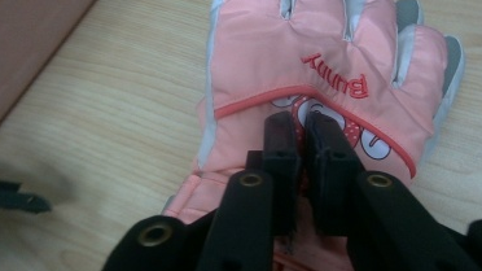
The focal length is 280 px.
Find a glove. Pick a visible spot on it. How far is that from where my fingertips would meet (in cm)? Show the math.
Where the fingertips would meet: at (292, 140), depth ≈ 11.2 cm
Glove: at (321, 48), depth ≈ 11.3 cm
Forward = object depth − fingertip depth = 11.3 − 11.2 = 0.1 cm
Right of the fingertips ≈ 1.2 cm
Down from the fingertips ≈ -3.7 cm
Total distance = √(forward² + right² + down²) = √(0.1² + 1.2² + (-3.7)²) = 3.9 cm
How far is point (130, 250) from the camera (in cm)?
5.2
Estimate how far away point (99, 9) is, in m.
0.249
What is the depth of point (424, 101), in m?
0.117
